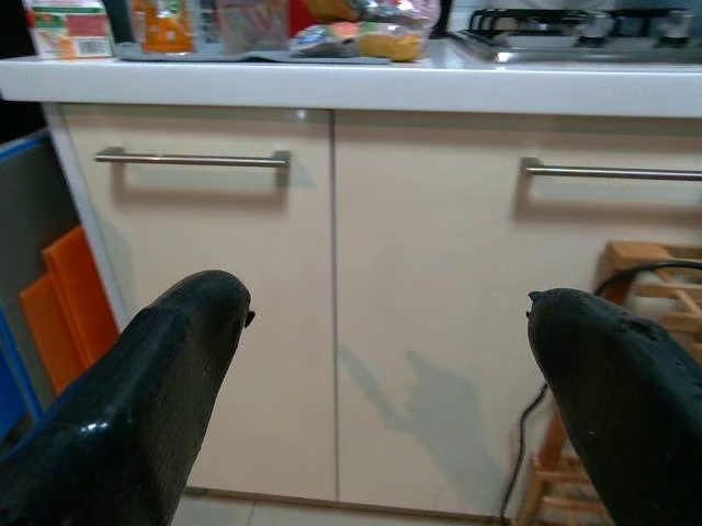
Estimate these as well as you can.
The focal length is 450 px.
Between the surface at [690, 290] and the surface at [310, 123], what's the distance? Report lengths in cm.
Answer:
About 40.5 centimeters.
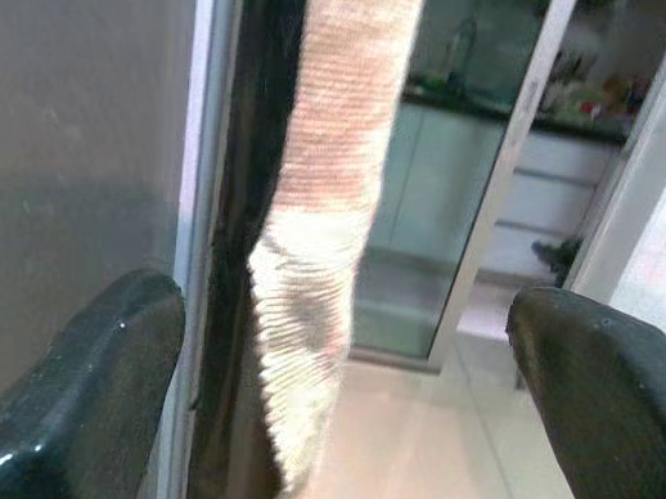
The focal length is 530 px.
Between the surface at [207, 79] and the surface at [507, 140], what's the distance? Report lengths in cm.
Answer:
About 124.8 centimeters.
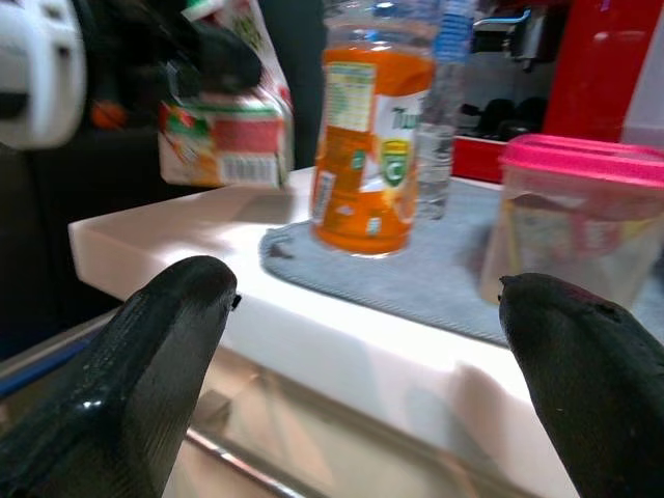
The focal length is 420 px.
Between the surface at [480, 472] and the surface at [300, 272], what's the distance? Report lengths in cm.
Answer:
About 10.6 centimeters.
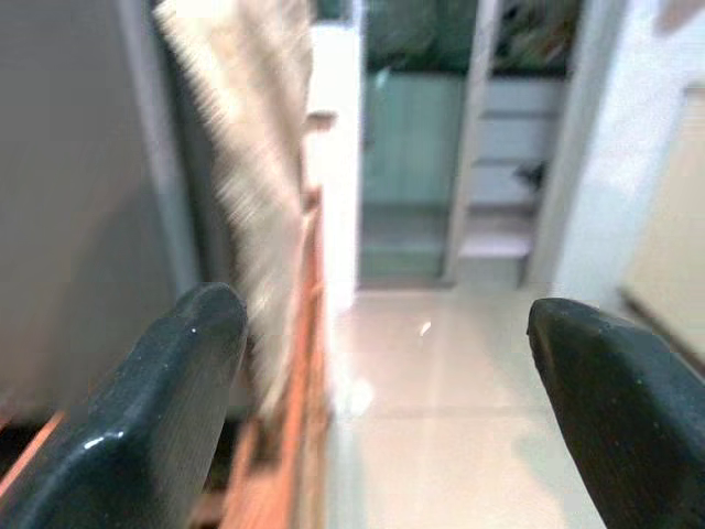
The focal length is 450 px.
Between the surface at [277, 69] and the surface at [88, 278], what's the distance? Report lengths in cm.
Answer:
About 16.0 centimeters.
